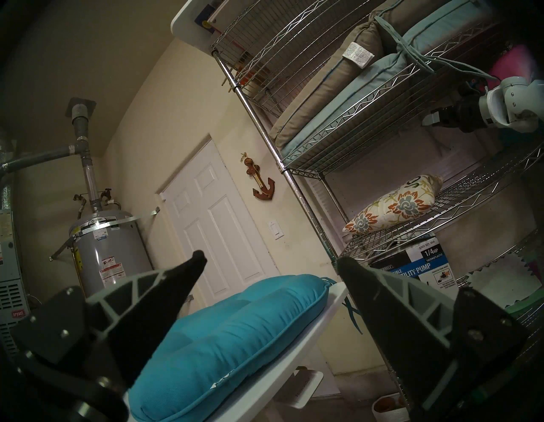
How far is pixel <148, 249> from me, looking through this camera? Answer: 6.7ft.
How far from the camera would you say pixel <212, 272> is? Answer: 5.3ft.
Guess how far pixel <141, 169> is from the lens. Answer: 6.6ft.
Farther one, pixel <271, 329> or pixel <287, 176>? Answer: Pixel <287, 176>.
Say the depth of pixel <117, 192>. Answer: 7.6ft.
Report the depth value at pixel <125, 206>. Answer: 7.3ft.
